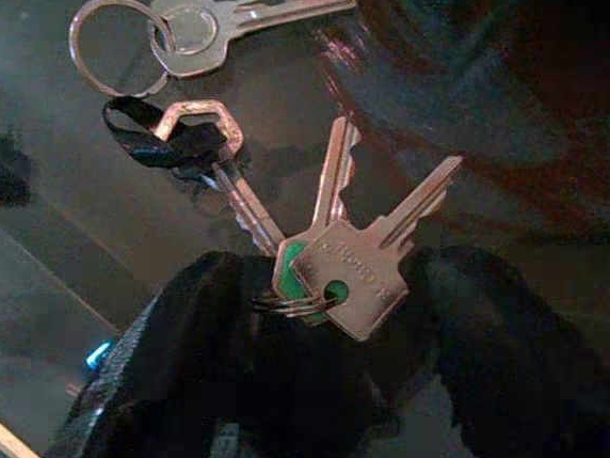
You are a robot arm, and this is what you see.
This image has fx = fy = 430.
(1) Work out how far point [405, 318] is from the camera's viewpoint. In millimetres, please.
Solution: Around 108 mm
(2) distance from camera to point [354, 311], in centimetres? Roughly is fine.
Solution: Around 10 cm
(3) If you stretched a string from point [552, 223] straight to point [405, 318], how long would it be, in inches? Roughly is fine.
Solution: Around 2 in
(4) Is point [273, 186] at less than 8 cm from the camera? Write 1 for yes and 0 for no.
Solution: 0
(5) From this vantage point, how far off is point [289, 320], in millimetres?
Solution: Around 109 mm
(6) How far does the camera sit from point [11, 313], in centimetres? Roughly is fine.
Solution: Around 11 cm
